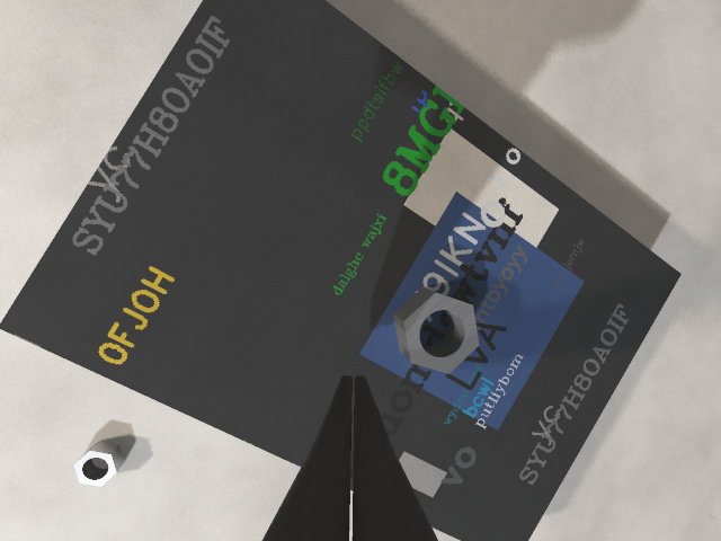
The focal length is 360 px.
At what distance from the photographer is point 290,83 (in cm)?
12.3

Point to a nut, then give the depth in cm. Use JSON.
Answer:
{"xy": [451, 343], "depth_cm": 13.4}

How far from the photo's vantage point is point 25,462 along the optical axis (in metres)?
0.14

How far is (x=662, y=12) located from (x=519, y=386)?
18.7cm

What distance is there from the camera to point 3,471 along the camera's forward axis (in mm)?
136

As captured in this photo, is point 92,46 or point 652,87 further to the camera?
point 652,87

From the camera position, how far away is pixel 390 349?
13.8 centimetres

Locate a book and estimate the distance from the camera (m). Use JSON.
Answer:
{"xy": [317, 249], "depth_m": 0.129}

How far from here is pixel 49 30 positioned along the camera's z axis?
0.13 meters

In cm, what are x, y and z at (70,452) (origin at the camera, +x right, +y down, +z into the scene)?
(-11.1, 7.0, 14.0)

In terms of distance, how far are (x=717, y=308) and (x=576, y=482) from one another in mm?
118

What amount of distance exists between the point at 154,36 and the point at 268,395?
0.450ft

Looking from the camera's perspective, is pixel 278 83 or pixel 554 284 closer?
pixel 278 83

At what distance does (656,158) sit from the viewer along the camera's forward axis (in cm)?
17.8

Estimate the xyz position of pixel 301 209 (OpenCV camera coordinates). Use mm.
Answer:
(-21, -21, 127)

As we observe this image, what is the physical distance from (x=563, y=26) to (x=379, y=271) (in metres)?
0.14

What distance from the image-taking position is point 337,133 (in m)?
0.13

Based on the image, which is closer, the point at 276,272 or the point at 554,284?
the point at 276,272

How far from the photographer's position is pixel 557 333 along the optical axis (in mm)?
151
